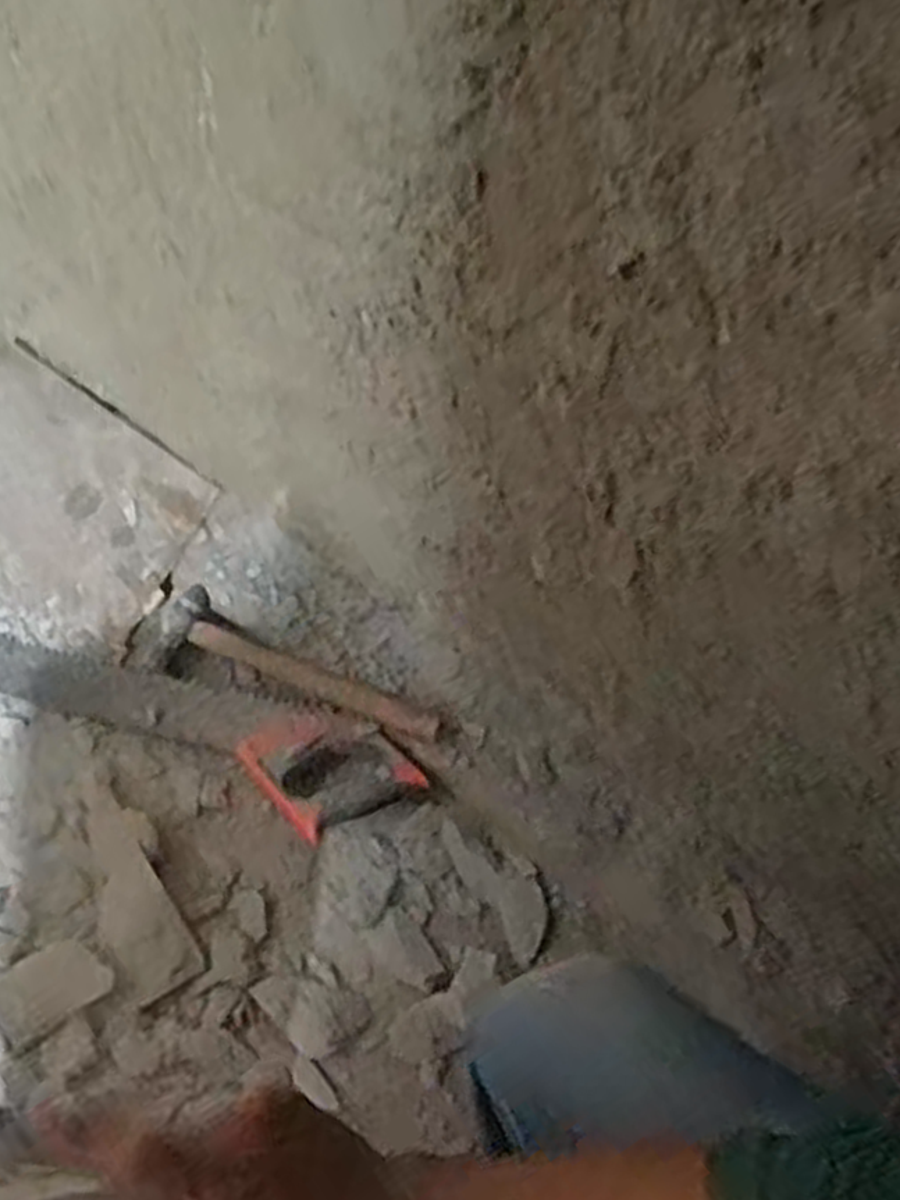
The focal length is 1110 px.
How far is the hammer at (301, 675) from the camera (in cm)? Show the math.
Edges: (131, 637), (450, 724)
Real size parallel to the image plane ~ 31.2 cm
Apparent size = sqrt((450 - 131)**2 + (724 - 637)**2) = 331 px
Depth = focal length * real size / apparent size = 1110 * 31.2 / 331 = 104.6 cm
